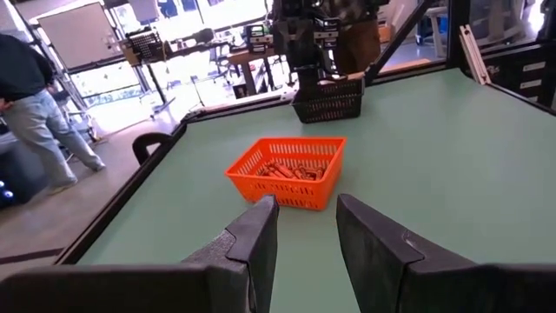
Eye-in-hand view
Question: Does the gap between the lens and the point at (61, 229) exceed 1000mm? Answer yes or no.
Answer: Yes.

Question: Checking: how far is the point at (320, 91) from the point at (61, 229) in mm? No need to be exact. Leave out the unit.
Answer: 2330

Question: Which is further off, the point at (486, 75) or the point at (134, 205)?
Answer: point at (486, 75)

